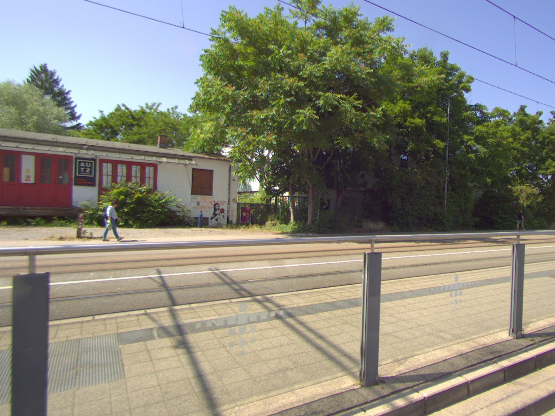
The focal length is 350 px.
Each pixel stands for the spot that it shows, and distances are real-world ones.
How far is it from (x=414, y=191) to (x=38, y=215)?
21.9 meters

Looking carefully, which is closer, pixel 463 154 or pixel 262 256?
pixel 262 256

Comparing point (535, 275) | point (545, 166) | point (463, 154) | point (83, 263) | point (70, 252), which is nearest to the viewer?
point (535, 275)

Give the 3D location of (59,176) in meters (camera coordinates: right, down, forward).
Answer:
(-11.40, -1.57, 18.84)

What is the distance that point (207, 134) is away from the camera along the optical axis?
912 inches

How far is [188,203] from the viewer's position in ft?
72.0

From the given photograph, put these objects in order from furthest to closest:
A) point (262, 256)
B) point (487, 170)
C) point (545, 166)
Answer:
point (545, 166) > point (487, 170) > point (262, 256)

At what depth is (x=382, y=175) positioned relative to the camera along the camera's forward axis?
69.4 feet

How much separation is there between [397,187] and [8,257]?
1952 cm

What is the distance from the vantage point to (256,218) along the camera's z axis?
27.5 meters

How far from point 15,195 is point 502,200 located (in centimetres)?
3543

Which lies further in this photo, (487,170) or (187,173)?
(487,170)

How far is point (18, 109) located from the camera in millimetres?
37518

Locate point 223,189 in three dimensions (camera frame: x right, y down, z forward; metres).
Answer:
(-3.51, -1.16, 23.01)

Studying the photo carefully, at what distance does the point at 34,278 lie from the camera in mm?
6520

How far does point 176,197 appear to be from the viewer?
780 inches

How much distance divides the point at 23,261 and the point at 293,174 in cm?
1200

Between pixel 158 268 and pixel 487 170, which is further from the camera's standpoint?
pixel 487 170

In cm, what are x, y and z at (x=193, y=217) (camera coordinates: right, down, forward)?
(-535, 56, 2234)

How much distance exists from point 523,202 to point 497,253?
964 inches

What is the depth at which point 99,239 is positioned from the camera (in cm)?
1369

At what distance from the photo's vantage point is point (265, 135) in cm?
1463

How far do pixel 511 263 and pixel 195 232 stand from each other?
15.0 metres
